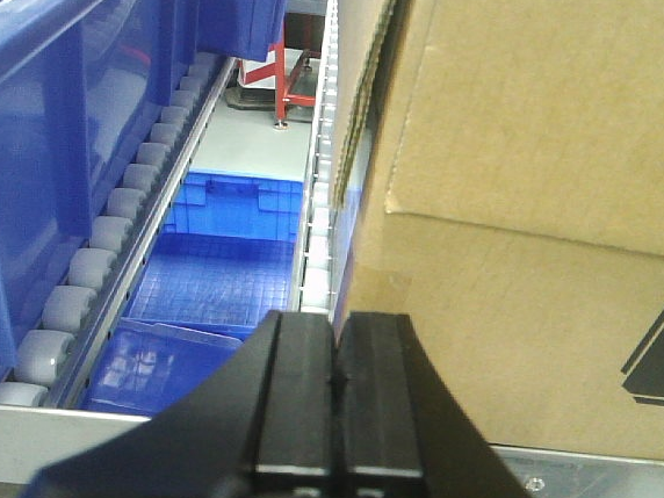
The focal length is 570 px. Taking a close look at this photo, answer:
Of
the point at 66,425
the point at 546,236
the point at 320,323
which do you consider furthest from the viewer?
the point at 66,425

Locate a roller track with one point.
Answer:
(95, 278)

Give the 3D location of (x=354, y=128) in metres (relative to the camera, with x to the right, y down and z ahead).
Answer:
(0.007, -0.040, 0.188)

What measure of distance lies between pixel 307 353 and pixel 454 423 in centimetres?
2.8

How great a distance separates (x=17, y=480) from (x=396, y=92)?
26.3cm

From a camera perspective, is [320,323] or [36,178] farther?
[36,178]

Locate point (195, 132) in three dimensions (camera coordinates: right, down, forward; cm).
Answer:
(-13.3, -11.3, 55.6)

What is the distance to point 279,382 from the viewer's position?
3.58 inches

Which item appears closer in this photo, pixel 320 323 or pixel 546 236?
pixel 320 323

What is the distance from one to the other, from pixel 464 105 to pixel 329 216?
0.26 meters

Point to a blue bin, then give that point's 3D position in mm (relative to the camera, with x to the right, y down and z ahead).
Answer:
(36, 150), at (-148, -50, 286)

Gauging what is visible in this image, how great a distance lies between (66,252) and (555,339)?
0.949 ft

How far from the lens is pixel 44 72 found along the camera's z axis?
27.4 centimetres

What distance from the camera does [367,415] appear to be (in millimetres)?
82

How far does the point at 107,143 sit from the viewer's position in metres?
0.38

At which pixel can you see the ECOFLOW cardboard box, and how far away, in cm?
(522,209), 17.9 cm

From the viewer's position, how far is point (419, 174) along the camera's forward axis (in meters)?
0.17

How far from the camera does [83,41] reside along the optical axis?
0.968ft

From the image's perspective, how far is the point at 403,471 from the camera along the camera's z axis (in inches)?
2.83

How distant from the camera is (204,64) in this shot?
647mm
